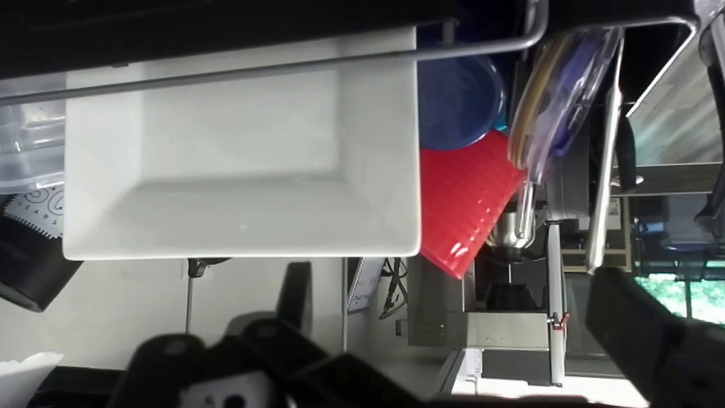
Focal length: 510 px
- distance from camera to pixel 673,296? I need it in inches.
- 181.8 inches
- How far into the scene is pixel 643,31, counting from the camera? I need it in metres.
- 0.250 metres
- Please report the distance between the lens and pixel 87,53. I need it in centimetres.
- 26.0 centimetres
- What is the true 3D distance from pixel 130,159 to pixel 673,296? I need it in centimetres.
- 531.8 centimetres
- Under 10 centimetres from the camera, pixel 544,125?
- no
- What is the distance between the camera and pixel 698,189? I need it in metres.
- 4.590 metres
